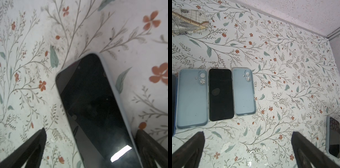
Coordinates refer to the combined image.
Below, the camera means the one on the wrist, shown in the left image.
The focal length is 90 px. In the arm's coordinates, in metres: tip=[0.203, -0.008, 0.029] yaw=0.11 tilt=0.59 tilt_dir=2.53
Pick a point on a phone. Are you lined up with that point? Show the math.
Phone: pixel (88, 102)
Where the gripper would land: (97, 126)
Offset right in the image: about -0.011 m
Offset up in the image: about 0.025 m
Image right, in the arm's axes = (cos(yaw), sin(yaw)) = (cos(0.11), sin(0.11)) = (0.994, 0.110)
Image up, in the arm's axes = (-sin(yaw), cos(yaw)) = (-0.110, 0.994)
Move = offset right * image right + offset up * image up = -0.011 * (0.994, 0.110) + 0.025 * (-0.110, 0.994) = (-0.014, 0.024) m
Goal = tip + move = (0.203, -0.008) + (-0.014, 0.024) = (0.189, 0.016) m
Distance to move = sqrt((-0.014)^2 + 0.024^2) = 0.028 m
Lined up (within 0.02 m)? 0.028 >= 0.02, so no
